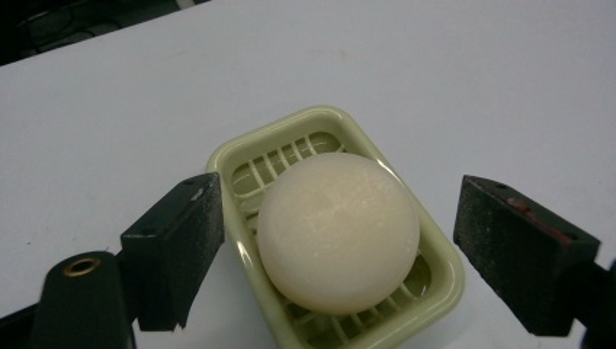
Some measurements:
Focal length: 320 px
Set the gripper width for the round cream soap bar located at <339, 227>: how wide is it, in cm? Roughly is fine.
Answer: 6 cm
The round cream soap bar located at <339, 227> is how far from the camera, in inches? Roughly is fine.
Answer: 5 in
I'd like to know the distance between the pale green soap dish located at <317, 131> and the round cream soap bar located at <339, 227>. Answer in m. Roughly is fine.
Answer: 0.07 m
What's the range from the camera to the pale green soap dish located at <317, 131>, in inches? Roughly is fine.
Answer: 7 in
